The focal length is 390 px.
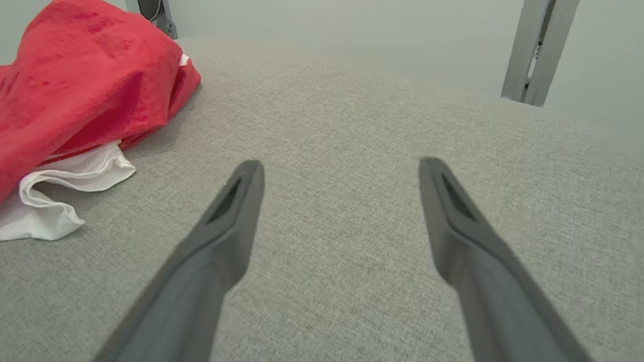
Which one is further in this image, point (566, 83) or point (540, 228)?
point (566, 83)

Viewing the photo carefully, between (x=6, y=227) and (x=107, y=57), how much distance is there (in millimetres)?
158

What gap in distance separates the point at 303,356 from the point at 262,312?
34 millimetres

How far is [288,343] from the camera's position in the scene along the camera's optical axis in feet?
0.695

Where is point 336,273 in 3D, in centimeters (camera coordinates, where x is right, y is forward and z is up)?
(1.0, 23.9, -5.4)

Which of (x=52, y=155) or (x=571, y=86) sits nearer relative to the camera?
(x=52, y=155)

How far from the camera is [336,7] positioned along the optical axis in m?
0.805

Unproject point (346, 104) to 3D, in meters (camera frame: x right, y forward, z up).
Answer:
(0.026, 0.399, 0.080)

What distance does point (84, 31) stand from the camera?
350 mm

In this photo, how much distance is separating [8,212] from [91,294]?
11.8cm

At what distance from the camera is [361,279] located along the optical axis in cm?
23.4

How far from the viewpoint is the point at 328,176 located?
304 millimetres

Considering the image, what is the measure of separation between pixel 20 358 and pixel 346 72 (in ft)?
1.338

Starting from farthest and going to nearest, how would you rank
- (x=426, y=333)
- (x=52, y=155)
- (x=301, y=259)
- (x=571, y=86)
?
1. (x=571, y=86)
2. (x=52, y=155)
3. (x=301, y=259)
4. (x=426, y=333)

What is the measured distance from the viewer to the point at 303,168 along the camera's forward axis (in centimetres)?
31.3

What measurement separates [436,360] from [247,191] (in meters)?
0.150

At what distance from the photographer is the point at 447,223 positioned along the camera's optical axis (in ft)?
0.281

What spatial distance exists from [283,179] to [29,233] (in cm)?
18.5

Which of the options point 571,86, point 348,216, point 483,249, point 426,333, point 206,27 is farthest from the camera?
point 206,27

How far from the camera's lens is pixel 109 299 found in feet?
0.792

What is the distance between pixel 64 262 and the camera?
0.865 ft

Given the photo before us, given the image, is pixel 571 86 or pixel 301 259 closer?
pixel 301 259

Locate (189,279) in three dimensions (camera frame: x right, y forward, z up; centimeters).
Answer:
(-2.5, 7.7, -1.9)
